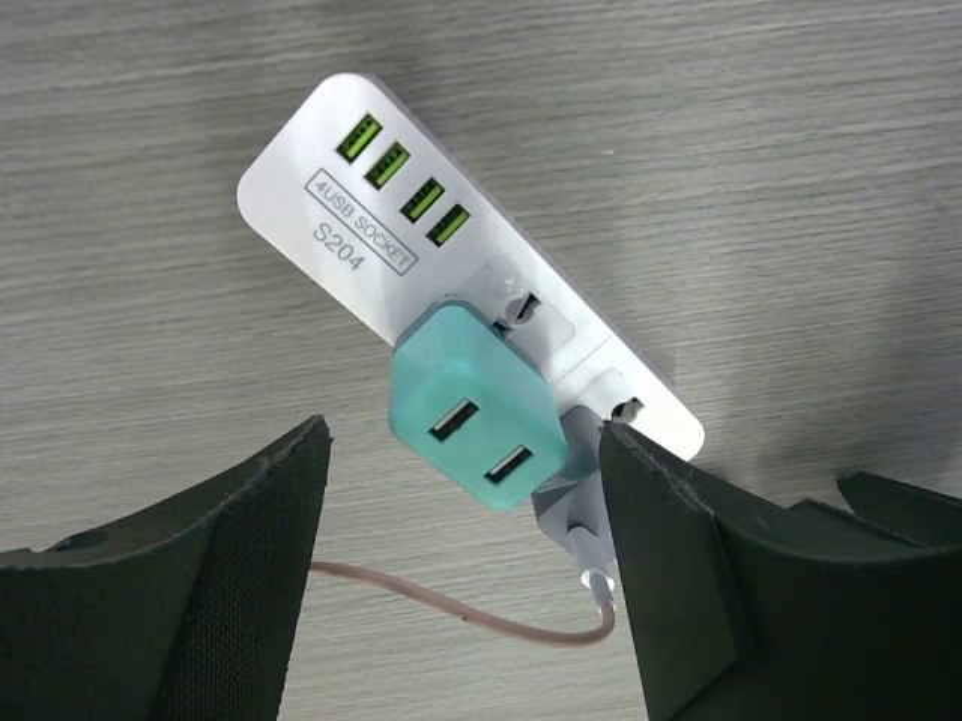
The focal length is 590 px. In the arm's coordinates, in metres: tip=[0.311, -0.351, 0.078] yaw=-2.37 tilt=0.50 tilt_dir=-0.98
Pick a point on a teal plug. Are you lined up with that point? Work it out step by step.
Teal plug: pixel (472, 409)
Where the gripper would land: (469, 436)
Error right in the image: about 0.001 m
Error up in the image: about 0.012 m
Image right, in the arm's axes = (cos(yaw), sin(yaw)) = (cos(-2.37), sin(-2.37)) = (-0.717, -0.697)
Image up, in the arm's axes = (-sin(yaw), cos(yaw)) = (0.697, -0.717)
Move = error right * image right + error up * image up = 0.001 * (-0.717, -0.697) + 0.012 * (0.697, -0.717) = (0.008, -0.009) m
New position = tip + move = (0.311, -0.351) + (0.008, -0.009) = (0.319, -0.360) m
Length of the move = sqrt(0.008^2 + (-0.009)^2) = 0.012 m
Lined up (within 0.02 m)? 0.012 < 0.02, so yes
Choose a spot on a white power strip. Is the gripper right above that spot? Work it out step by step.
White power strip: pixel (341, 229)
Where the gripper would land: (469, 436)
Error right in the image: about -0.031 m
Error up in the image: about 0.047 m
Image right, in the arm's axes = (cos(yaw), sin(yaw)) = (cos(-2.37), sin(-2.37)) = (-0.717, -0.697)
Image up, in the arm's axes = (-sin(yaw), cos(yaw)) = (0.697, -0.717)
Move = error right * image right + error up * image up = -0.031 * (-0.717, -0.697) + 0.047 * (0.697, -0.717) = (0.055, -0.012) m
New position = tip + move = (0.311, -0.351) + (0.055, -0.012) = (0.366, -0.363) m
Length of the move = sqrt(0.055^2 + (-0.012)^2) = 0.056 m
Lined up (within 0.02 m)? 0.056 >= 0.02, so no
